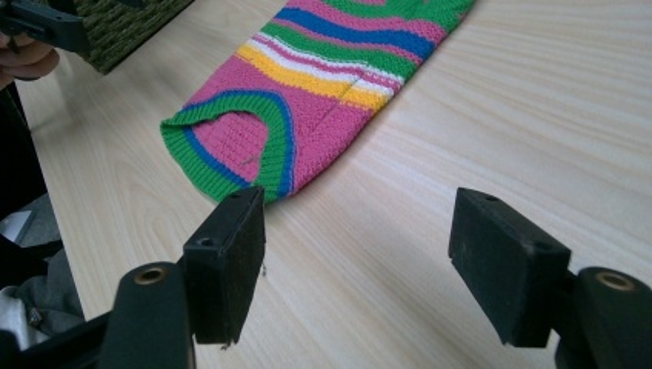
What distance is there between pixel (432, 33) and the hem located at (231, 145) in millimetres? 158
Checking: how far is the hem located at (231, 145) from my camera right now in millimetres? 243
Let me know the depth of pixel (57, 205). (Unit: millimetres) 294
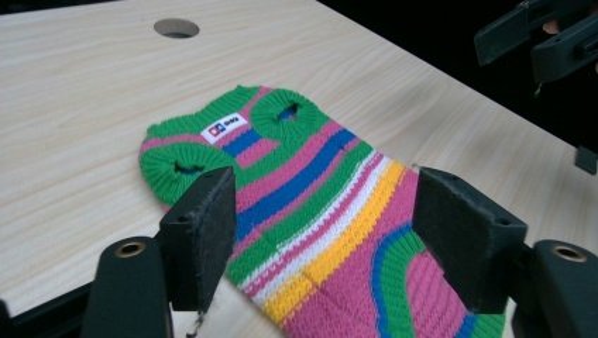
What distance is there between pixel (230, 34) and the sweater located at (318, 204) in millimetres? 258
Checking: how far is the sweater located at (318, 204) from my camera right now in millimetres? 217
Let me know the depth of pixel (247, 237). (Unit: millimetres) 189
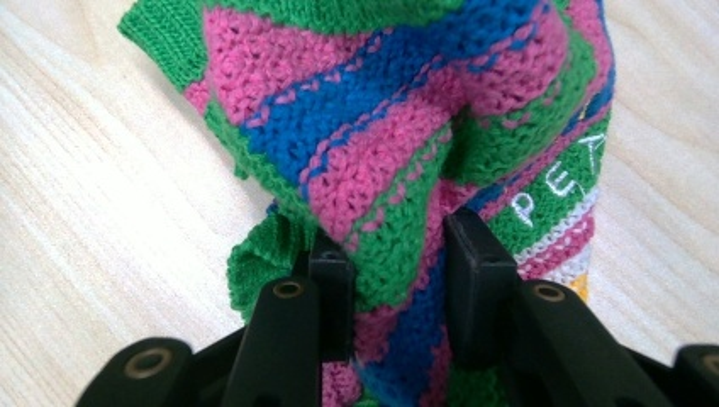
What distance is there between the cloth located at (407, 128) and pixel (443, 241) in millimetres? 27
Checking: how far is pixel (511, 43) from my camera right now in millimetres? 63
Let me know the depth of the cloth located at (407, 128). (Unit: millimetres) 75
